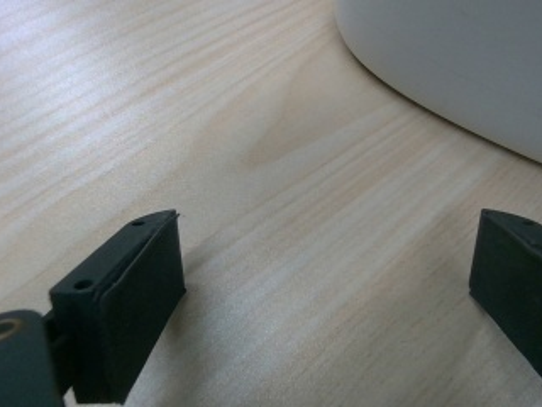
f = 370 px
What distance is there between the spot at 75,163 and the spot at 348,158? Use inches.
It's about 4 in.
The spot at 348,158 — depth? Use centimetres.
About 13 cm.
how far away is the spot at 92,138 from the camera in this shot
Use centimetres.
That's 14 cm.
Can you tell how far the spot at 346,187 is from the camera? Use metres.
Roughly 0.12 m.
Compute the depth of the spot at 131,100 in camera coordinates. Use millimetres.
It's 143 mm away.
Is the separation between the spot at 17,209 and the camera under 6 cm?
no
